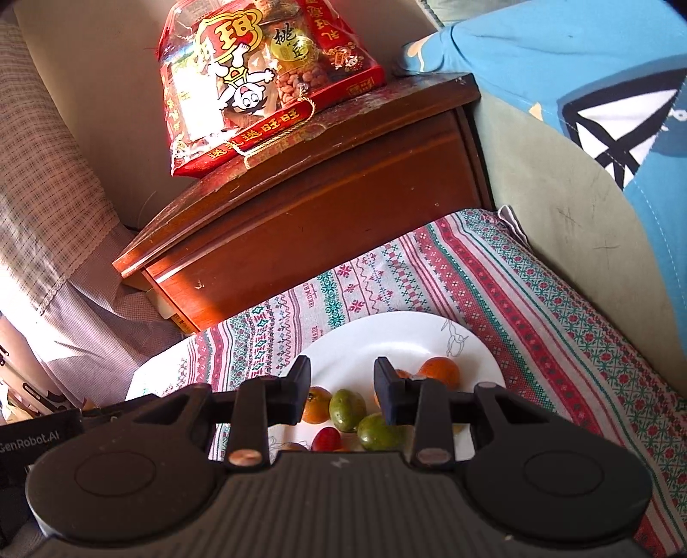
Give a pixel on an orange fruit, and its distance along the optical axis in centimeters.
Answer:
(316, 404), 22.8 centimeters

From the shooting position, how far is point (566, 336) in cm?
18.5

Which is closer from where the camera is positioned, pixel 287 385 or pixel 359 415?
pixel 287 385

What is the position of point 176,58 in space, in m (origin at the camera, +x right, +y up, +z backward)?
(-0.287, 0.406, -0.401)

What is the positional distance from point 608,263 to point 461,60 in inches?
9.16

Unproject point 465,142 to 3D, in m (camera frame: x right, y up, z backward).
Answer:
(0.139, 0.160, -0.306)

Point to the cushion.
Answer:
(579, 64)

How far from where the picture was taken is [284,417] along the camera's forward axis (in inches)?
3.66

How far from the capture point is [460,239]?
1.083ft

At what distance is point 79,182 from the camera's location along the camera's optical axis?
1.595 feet

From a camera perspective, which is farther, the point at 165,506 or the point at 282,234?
the point at 282,234

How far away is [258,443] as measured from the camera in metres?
0.06

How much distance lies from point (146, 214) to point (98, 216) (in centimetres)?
21.2

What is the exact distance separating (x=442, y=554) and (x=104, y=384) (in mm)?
730

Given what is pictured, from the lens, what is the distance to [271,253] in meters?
0.37

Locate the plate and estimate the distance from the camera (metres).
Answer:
[386, 335], 0.271 metres

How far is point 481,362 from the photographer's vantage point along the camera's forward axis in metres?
0.20

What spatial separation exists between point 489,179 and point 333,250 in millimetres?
208

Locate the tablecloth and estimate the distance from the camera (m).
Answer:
(558,326), 0.194 m

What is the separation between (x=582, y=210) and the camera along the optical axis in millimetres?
174

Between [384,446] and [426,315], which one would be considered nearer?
[384,446]
